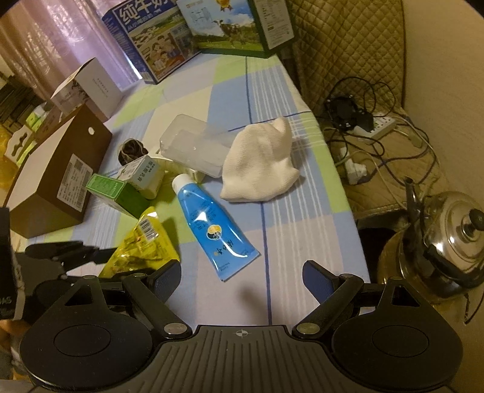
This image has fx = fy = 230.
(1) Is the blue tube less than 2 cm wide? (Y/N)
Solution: N
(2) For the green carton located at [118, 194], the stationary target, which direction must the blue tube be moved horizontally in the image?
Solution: left
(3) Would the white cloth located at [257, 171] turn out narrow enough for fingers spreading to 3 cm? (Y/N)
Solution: N
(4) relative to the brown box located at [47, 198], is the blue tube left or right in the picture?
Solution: right
